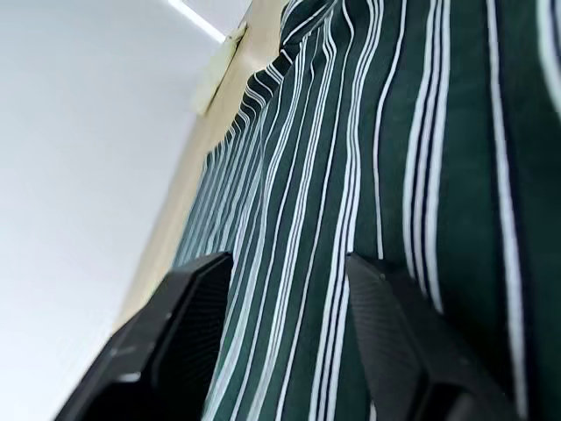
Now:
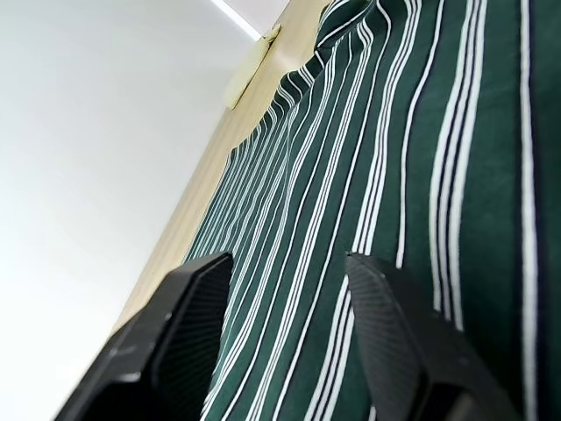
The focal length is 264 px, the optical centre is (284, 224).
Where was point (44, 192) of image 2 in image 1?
[22, 240]
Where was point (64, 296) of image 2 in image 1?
[56, 351]
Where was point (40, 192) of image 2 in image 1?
[18, 241]
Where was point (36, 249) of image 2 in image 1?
[20, 304]
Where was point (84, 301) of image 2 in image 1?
[78, 353]
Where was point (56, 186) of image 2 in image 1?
[35, 232]
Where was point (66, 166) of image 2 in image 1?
[44, 209]
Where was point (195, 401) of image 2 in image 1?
on the gripper
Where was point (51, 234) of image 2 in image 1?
[34, 285]
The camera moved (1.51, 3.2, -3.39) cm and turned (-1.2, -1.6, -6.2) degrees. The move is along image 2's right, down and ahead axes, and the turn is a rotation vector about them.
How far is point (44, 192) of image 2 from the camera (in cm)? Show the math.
In image 1: (22, 240)
Lens distortion: small
Corrected for the turn = (22, 240) rotated by (1.2, 1.6, 6.2) degrees = (36, 207)
Parallax in y = 207 - 192 = 15 px
Pixels from centre = 207 - 224 = -17 px
Depth = (focal length * move down - pixels from centre * move ahead) / parallax = (264 * 3.2 - (-17) * (-3.39)) / 15 = (844.8 - 57.63) / 15 = 787.17 / 15 = 52.5 cm
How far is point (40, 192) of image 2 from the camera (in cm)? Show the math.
In image 1: (18, 241)
Lens distortion: small
Corrected for the turn = (18, 241) rotated by (1.2, 1.6, 6.2) degrees = (32, 207)
Parallax in y = 207 - 192 = 15 px
Pixels from centre = 207 - 224 = -17 px
Depth = (focal length * move down - pixels from centre * move ahead) / parallax = (264 * 3.2 - (-17) * (-3.39)) / 15 = (844.8 - 57.63) / 15 = 787.17 / 15 = 52.5 cm
